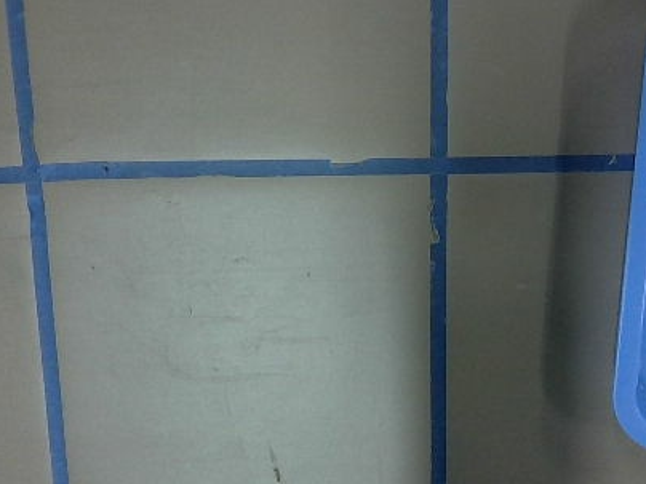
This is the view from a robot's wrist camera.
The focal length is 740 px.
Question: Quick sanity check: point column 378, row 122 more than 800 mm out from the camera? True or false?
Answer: False.

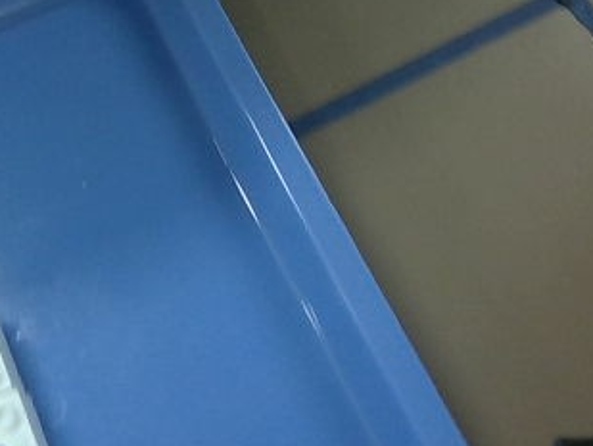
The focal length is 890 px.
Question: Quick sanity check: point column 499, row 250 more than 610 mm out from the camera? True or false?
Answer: False.

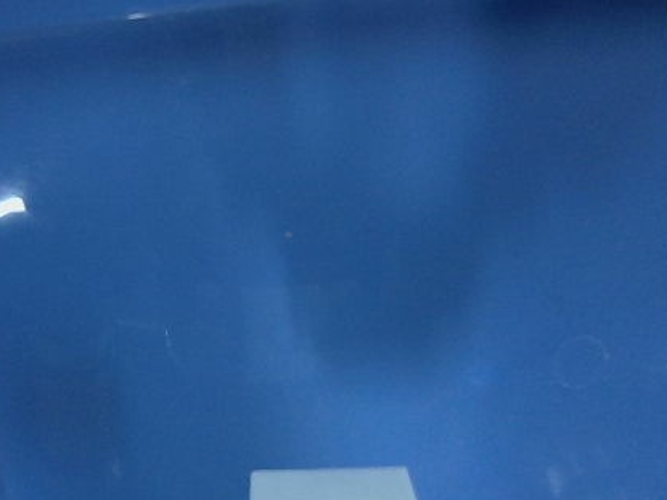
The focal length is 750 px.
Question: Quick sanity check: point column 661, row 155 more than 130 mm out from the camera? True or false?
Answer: True.

